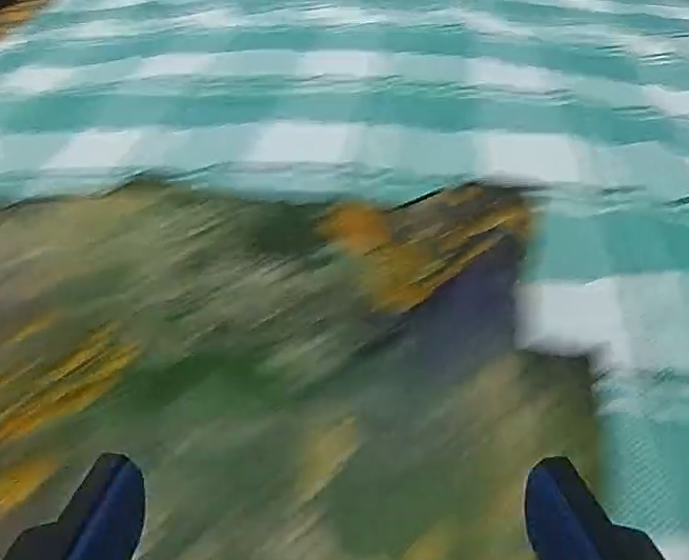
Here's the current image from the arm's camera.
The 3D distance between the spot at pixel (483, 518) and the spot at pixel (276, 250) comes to 13.8 centimetres.
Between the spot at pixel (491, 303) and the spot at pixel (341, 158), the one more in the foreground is the spot at pixel (491, 303).
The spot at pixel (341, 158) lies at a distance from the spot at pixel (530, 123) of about 16.6 centimetres.
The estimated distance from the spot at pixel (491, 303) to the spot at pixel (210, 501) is 11.6 centimetres.
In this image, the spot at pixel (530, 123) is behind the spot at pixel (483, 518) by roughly 34.2 centimetres.
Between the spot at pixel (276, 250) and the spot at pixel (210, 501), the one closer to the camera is the spot at pixel (210, 501).
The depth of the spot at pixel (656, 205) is 40.2 centimetres.
